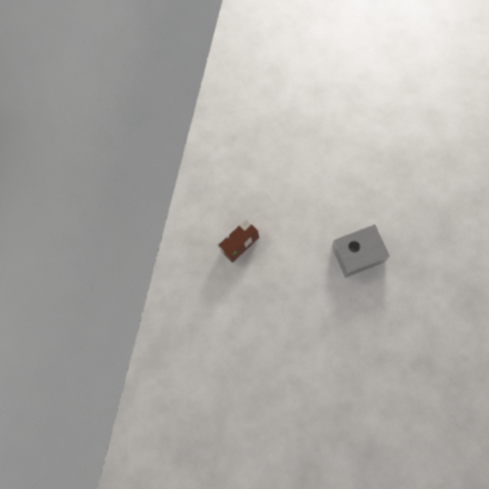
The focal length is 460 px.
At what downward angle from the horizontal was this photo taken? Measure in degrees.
approximately 73 degrees
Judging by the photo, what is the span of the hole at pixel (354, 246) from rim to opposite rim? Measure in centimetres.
approximately 2.2 centimeters
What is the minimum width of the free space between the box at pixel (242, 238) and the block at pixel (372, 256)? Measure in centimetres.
approximately 14.2 centimeters
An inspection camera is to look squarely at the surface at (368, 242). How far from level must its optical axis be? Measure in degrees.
approximately 90 degrees
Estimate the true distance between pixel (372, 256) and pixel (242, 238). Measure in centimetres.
approximately 24.1 centimeters
